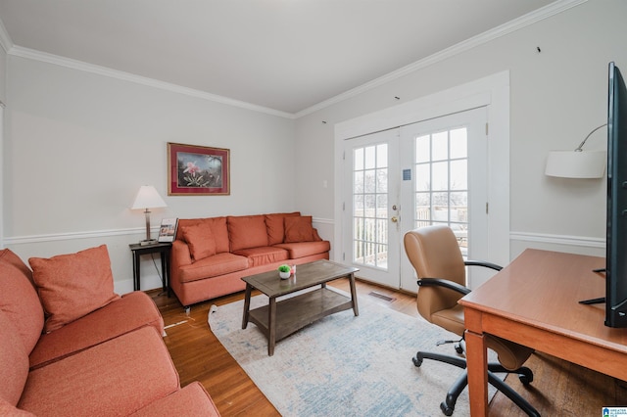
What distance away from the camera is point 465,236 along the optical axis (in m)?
2.75

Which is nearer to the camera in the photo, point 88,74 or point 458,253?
point 458,253

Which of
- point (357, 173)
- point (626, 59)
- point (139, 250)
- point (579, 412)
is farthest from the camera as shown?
point (357, 173)

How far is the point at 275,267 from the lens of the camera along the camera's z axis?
11.6ft

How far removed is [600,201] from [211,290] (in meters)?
3.62

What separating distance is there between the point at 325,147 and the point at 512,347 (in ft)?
11.7

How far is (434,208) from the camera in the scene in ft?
9.74

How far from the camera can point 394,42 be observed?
2635 millimetres

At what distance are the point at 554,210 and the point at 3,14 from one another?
16.0ft

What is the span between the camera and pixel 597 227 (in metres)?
2.03

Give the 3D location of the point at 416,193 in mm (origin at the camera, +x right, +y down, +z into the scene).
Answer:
(1232, -181, 3121)

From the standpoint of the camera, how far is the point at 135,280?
3.12 metres

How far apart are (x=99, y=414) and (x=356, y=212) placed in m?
3.34

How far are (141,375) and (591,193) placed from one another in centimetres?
316

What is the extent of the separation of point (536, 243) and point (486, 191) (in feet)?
2.00

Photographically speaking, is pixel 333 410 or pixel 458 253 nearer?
pixel 333 410

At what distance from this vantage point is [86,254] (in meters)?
1.86

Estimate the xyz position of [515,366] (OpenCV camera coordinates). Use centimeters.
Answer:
(92, 72, 120)

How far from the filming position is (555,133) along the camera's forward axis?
2.18m

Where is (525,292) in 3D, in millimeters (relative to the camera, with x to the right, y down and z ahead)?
(995, 393, 1229)

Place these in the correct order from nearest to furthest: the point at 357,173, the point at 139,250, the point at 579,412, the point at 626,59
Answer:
the point at 579,412 → the point at 626,59 → the point at 139,250 → the point at 357,173

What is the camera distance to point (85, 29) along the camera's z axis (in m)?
2.37

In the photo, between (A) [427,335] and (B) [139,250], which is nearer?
(A) [427,335]
